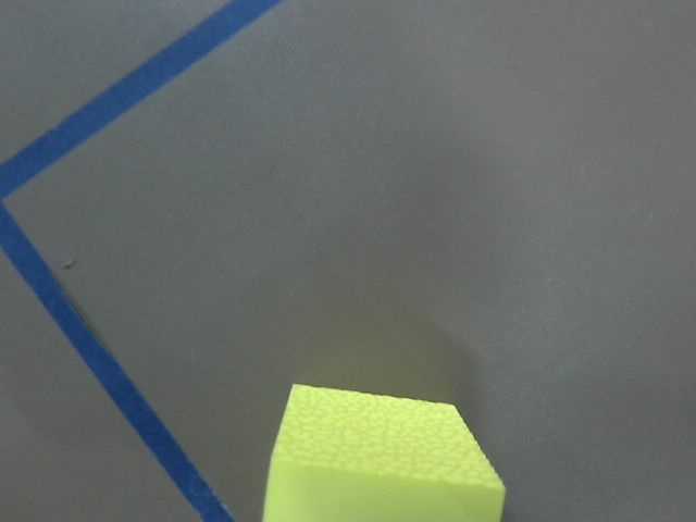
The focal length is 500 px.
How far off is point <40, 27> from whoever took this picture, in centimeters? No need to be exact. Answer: 18
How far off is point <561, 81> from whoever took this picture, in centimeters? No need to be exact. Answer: 18
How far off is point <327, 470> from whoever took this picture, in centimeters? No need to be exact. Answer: 12
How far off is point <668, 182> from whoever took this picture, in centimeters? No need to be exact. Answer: 19
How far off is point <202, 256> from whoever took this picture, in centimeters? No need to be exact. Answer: 18
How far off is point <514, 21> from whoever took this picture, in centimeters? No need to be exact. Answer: 18
